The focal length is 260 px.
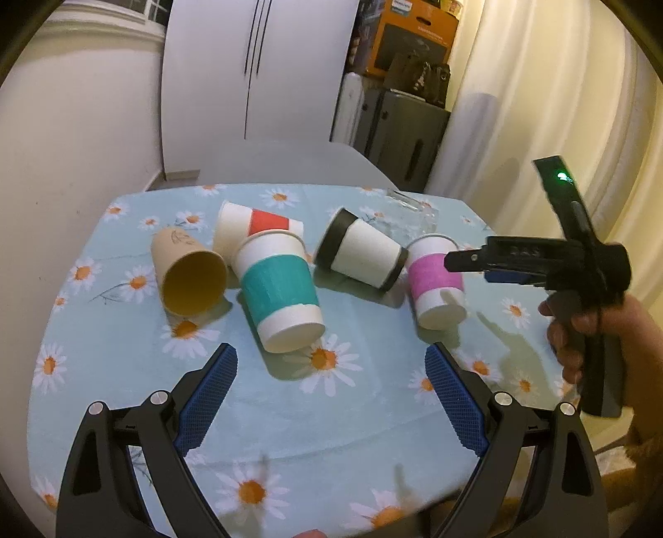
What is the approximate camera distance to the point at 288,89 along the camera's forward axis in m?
1.103

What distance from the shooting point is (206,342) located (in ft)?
0.675

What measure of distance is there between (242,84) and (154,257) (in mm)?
1315

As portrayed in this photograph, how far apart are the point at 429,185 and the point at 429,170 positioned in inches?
3.09

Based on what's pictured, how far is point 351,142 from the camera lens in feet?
4.076

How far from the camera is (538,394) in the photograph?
21.3 centimetres

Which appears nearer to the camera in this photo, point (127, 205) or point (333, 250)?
point (333, 250)

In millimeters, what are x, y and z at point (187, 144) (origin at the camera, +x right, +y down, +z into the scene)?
(-832, -757, 1151)

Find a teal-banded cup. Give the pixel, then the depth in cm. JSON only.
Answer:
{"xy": [282, 290], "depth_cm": 19.5}

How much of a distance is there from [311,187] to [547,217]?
2.759ft

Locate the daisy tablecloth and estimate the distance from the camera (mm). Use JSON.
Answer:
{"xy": [124, 360], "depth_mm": 167}

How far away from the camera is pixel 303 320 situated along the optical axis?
18.4cm

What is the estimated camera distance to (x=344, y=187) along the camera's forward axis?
0.481 metres

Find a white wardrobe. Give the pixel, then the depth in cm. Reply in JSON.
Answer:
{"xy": [257, 70], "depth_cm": 97.6}

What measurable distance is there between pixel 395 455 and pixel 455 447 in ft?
0.197

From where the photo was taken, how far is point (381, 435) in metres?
0.176

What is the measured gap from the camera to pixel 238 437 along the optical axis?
6.10 inches

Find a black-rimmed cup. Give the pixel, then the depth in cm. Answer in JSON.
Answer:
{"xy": [361, 255], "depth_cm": 25.2}

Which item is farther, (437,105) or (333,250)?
(437,105)

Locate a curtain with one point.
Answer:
[560,104]

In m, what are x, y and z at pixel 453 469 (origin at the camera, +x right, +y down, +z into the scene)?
(0.103, 0.165, 0.154)

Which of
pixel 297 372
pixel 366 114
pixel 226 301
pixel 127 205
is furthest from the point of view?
pixel 366 114

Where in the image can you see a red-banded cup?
[257, 228]
